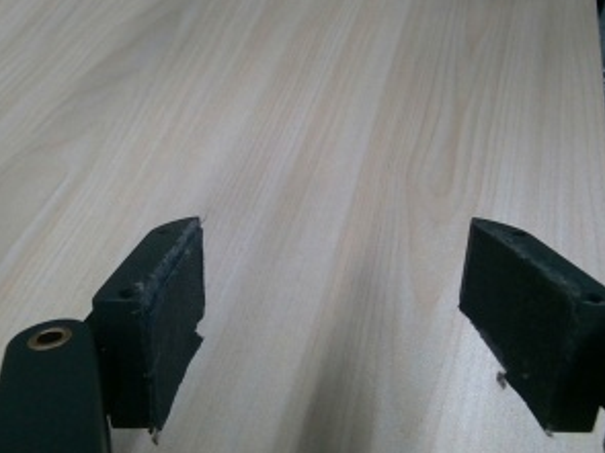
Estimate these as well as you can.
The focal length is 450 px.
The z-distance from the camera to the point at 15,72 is 231 mm.
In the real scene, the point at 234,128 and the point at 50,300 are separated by 107 mm, point to point.
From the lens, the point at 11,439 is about 49 mm away.
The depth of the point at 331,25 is 254 mm.
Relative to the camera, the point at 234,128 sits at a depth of 211 mm.
